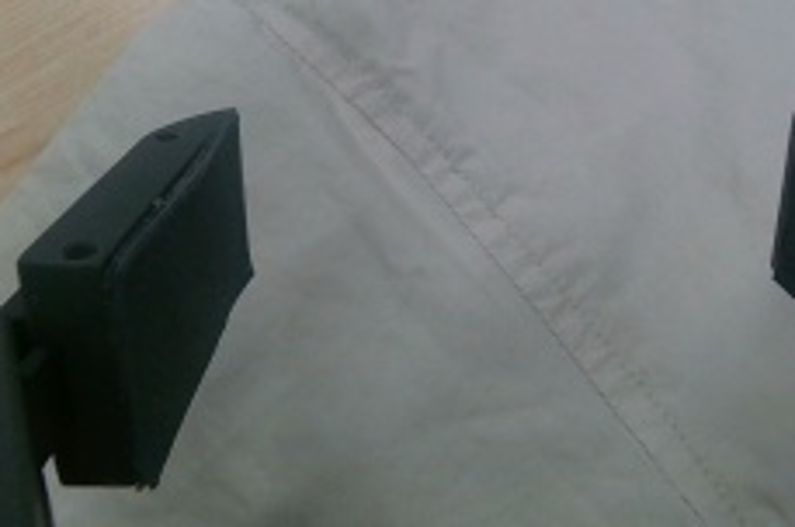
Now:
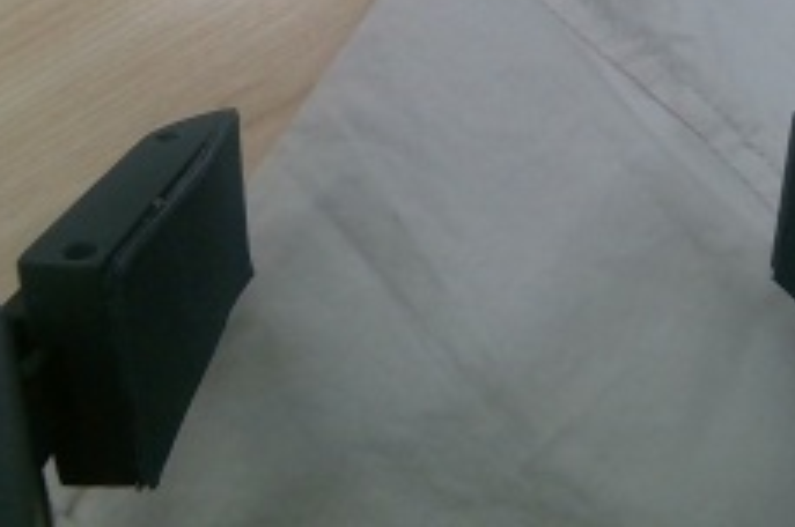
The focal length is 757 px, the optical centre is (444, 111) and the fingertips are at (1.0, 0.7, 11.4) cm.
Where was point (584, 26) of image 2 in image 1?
[322, 63]
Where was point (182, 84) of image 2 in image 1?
out of view
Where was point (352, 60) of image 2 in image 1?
[94, 105]
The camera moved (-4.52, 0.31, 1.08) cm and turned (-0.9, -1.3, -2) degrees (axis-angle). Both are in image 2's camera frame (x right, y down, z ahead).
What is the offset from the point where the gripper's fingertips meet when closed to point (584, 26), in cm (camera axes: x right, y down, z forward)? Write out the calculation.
Match in image 1: (322, 63)
Lens distortion: small
Without the rotation = (322, 63) rotated by (0.9, 1.3, 2) degrees = (341, 47)
Disparity in x = 341 - 584 = -243 px
Pixels from centre = 341 - 444 = -103 px
Depth = (focal length * move right - pixels from centre * move ahead) / disparity = (757 * (-4.52) - (-103) * 1.08) / (-243) = (-3421.64 - (-111.24)) / (-243) = -3310.4 / (-243) = 13.6 cm
Right of the camera = (x - centre x) * depth / focal length = (584 - 444) * 13.6 / 757 = 2.5 cm
Down from the camera = (y - centre y) * depth / focal length = (26 - 111) * 13.6 / 757 = -1.5 cm
Offset = (right, down, depth) - fingertips = (2.5, -1.5, 13.6) - (1.0, 0.7, 11.4) = (1.5, -2.2, 2.2) cm
Would the fingertips close on that exact spot? no
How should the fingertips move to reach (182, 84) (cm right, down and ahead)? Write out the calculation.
Match in image 1: out of view, so can't triangulate
Estimated depth: about 13.3 cm
Right of the camera = (x - centre x) * depth / focal length = (182 - 444) * 13.3 / 757 = -4.6 cm
Down from the camera = (y - centre y) * depth / focal length = (84 - 111) * 13.3 / 757 = -0.5 cm
Offset = (right, down, depth) - fingertips = (-4.6, -0.5, 13.3) - (1.0, 0.7, 11.4) = (-5.6, -1.2, 1.9) cm
Would the fingertips close on that exact spot? no
